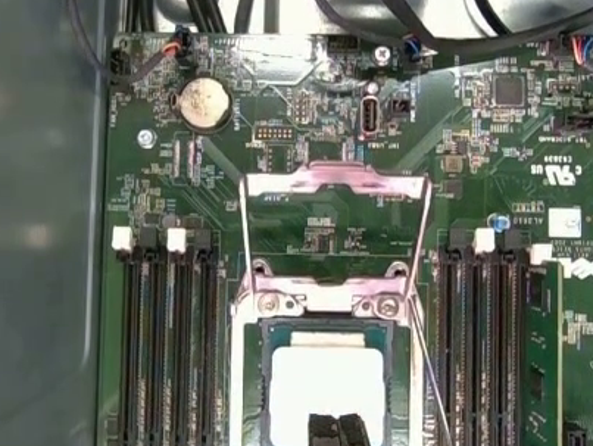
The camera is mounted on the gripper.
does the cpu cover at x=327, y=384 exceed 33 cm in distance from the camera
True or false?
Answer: false
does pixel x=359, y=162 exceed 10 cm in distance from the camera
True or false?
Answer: true
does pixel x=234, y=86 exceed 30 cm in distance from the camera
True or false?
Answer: false
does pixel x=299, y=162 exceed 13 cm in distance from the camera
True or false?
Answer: true
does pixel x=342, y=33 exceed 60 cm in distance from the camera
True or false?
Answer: false
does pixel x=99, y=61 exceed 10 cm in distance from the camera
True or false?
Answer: true
